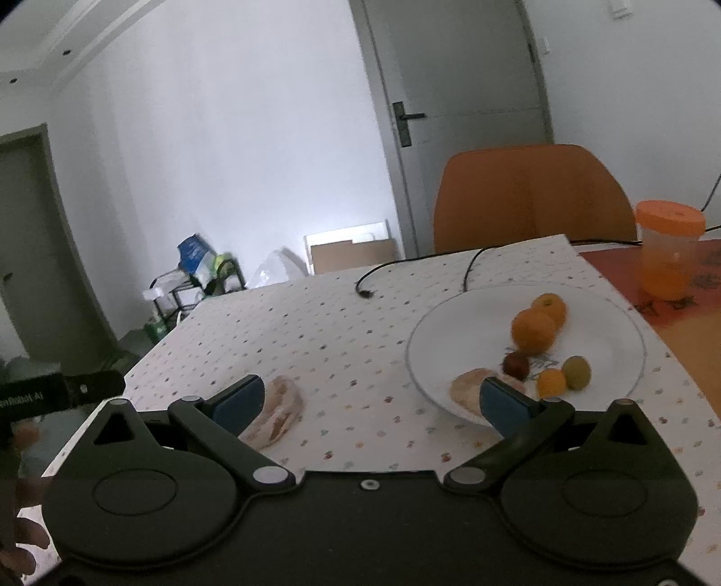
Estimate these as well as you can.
Operator: Please tell me the depth of the spot at pixel (117, 308) as seen from the camera. [cm] A rough figure will do. Use a full sentence.
Robot: The spot at pixel (117, 308) appears at a camera distance of 219 centimeters.
Operator: Does the spot at pixel (590, 220) fall at a range of less than 40 centimeters from the camera?
Robot: no
Operator: If you measured straight from the spot at pixel (117, 308) to the spot at pixel (546, 297) with a ruler, what would you get (cm)? A rough figure will do. Use a full sentence.
Robot: The Euclidean distance from the spot at pixel (117, 308) to the spot at pixel (546, 297) measures 296 centimeters.
Operator: how far the spot at pixel (397, 156) from the spot at pixel (105, 339)
[cm] A rough figure will do. Use a full sentence.
Robot: In the real scene, the spot at pixel (397, 156) and the spot at pixel (105, 339) are separated by 255 centimeters, point to point.
Operator: Are the camera and the spot at pixel (207, 335) separated by more than 100 centimeters?
Robot: no
Operator: What's the z-distance of the spot at pixel (397, 156) from the camera (cm)? A rough figure will do. Use a full sentence.
Robot: The spot at pixel (397, 156) sits 155 centimeters from the camera.
Operator: So how far away from us is the spot at pixel (397, 298) in this picture (cm)? A rough figure will do. Use a full sentence.
Robot: The estimated depth of the spot at pixel (397, 298) from the camera is 45 centimeters.
Operator: Estimate how far from the lens the spot at pixel (546, 297) is. [cm] A rough figure will do. Use a full sentence.
Robot: The spot at pixel (546, 297) lies at roughly 29 centimeters from the camera.
